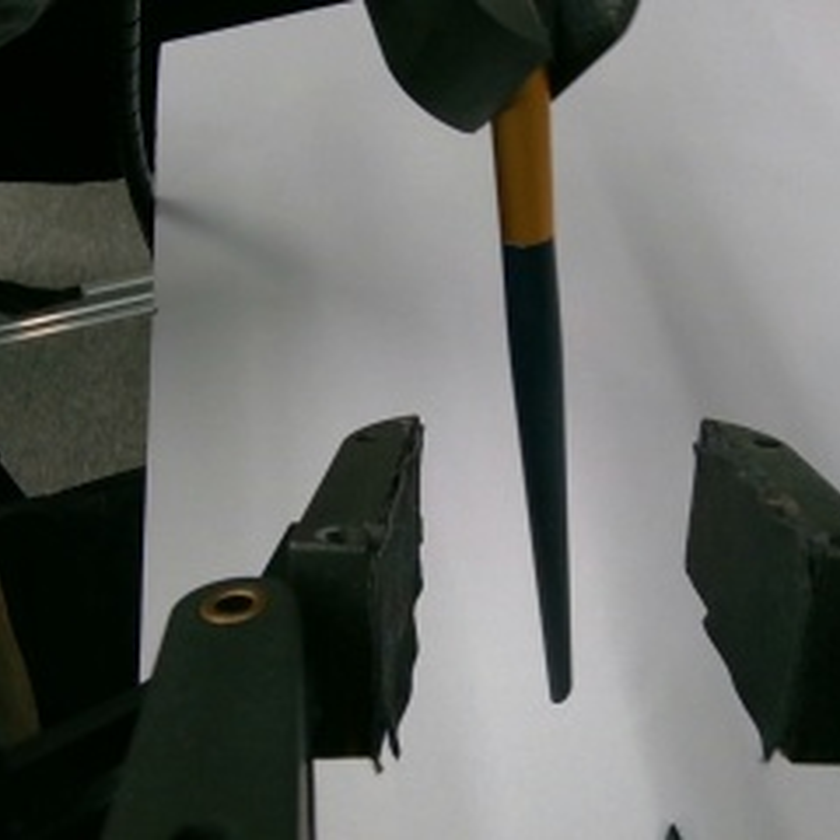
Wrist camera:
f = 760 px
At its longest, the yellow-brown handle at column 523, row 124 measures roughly 1.9 cm.
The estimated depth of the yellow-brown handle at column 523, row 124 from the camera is 8.6 cm.
